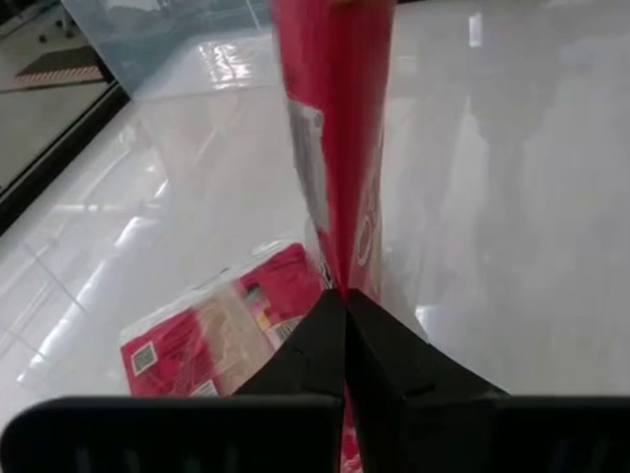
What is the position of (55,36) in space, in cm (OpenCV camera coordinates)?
(-236.3, -182.5, 381.1)

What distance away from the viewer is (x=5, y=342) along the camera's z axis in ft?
0.786

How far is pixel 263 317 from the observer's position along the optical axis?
184 mm

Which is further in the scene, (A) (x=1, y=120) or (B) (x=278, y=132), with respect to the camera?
(A) (x=1, y=120)

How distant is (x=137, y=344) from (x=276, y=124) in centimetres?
19.2

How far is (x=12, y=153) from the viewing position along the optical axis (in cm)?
245.9

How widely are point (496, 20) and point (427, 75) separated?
0.090 meters

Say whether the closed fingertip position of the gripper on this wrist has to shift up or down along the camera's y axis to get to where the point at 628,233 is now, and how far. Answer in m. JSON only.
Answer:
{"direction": "up", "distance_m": 0.022}

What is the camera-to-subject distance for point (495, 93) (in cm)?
28.0

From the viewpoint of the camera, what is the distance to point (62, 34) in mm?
3778

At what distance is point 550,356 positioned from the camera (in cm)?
15.9

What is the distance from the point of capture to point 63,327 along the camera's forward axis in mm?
236

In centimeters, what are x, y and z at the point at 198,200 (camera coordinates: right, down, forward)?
(-7.8, -2.4, 28.4)

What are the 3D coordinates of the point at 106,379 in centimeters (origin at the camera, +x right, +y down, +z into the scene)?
(-10.2, 7.0, 20.4)

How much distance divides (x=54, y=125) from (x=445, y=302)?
2.988 meters

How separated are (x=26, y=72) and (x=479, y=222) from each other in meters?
4.119

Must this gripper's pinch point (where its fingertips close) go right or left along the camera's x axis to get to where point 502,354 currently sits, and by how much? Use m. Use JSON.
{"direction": "right", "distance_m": 0.064}

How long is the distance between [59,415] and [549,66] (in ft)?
1.088

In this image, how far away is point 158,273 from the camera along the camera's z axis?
9.67 inches

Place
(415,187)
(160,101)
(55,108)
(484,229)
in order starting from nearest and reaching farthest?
1. (484,229)
2. (415,187)
3. (160,101)
4. (55,108)

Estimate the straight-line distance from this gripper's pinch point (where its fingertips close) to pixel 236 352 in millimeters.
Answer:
84

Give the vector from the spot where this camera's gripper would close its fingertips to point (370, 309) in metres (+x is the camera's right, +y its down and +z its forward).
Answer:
(0.004, -0.004, -0.016)

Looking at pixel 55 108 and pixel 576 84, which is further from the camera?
pixel 55 108

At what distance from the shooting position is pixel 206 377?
0.572 feet

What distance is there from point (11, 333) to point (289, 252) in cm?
17.5

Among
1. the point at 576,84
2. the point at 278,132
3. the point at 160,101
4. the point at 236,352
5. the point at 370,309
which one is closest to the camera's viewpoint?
the point at 370,309

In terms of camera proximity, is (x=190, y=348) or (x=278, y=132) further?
(x=278, y=132)
